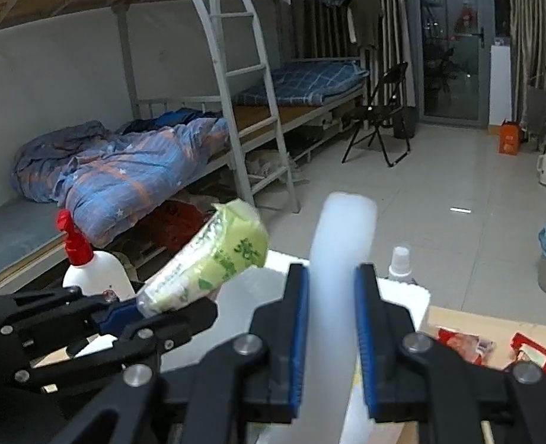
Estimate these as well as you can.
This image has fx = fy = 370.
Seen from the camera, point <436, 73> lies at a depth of 3.11 m.
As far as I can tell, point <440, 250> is 1.65 m from the camera.
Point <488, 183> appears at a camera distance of 2.15 m.
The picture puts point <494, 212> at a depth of 1.83 m.
